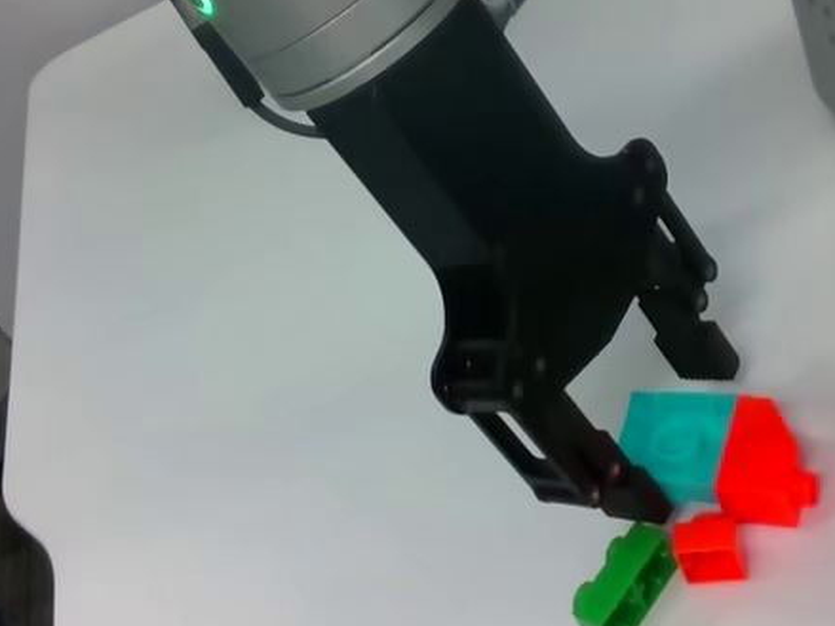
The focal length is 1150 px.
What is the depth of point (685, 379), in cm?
34.0
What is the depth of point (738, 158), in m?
0.403
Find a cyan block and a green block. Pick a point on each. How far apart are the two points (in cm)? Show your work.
Cyan block: pixel (676, 430), depth ≈ 32.1 cm
Green block: pixel (611, 606), depth ≈ 28.7 cm
Difference across the image ≈ 4.6 cm
Depth difference = 32.1 - 28.7 = 3.4 cm
Total distance = sqrt(difference across the image^2 + depth difference^2) = sqrt(4.6^2 + 3.4^2) = 5.7 cm
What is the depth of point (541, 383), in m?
0.264
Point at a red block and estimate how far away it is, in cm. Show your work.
Position in the image: (710, 554)
Edge pixels: (706, 514), (712, 580)
Span in the image = sqrt((712 - 706)^2 + (580 - 514)^2) = 66 px
True span ≈ 1.7 cm
Depth = focal length * true span / span in the image = 1150 * 1.7 / 66 = 29.6 cm
